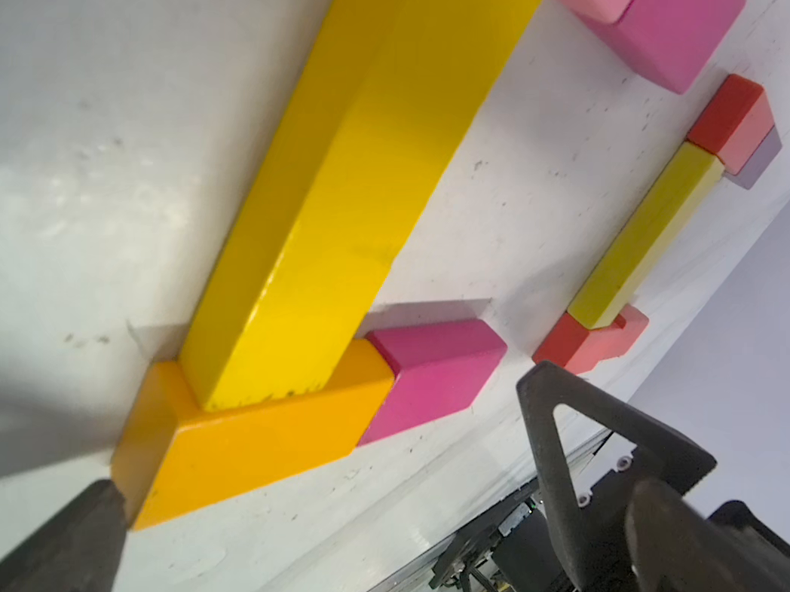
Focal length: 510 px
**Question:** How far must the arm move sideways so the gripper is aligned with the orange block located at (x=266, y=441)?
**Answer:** Looks like 0.025 m to the left.

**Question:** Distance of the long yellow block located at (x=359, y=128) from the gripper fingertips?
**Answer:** My estimate: 0.066 m.

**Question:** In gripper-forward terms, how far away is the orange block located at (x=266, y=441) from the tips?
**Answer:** Roughly 0.015 m ahead of the tips.

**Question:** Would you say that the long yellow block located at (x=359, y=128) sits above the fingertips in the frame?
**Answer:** Yes.

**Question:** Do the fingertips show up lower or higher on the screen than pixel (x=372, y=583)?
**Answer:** The fingertips are higher in the photo.

